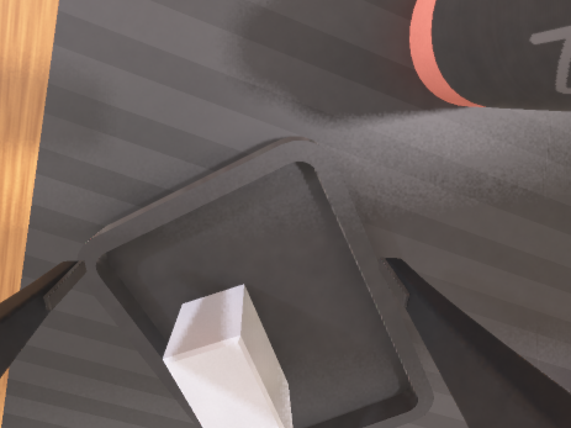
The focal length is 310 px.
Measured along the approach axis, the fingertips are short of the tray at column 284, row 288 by 23mm.
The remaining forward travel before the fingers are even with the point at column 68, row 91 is 29mm.
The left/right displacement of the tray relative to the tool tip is 21mm right.
